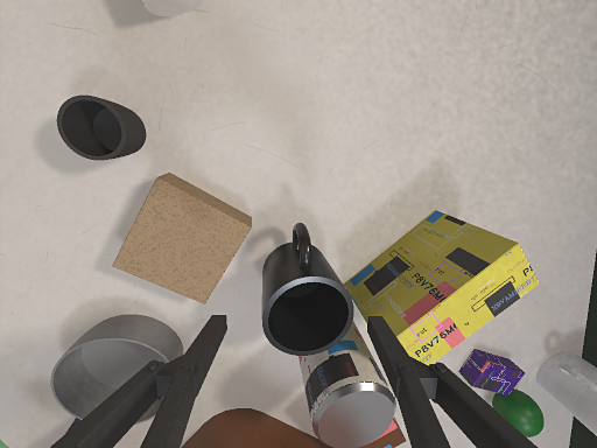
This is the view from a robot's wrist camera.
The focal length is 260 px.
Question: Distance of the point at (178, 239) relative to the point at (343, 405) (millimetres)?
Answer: 191 millimeters.

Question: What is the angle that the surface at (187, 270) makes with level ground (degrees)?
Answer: 0°.

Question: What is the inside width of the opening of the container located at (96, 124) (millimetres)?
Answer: 37 millimeters.

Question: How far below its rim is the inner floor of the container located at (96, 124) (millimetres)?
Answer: 35 millimeters.

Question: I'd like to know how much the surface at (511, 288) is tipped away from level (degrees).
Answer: 0°.

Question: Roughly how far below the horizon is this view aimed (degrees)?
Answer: 70°.

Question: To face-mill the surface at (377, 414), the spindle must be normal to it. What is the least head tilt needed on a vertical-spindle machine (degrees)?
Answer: 0°.

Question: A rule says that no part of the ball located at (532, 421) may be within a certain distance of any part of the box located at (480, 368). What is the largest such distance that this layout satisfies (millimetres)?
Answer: 7 millimeters.

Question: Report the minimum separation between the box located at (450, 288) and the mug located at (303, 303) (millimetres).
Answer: 21 millimeters.

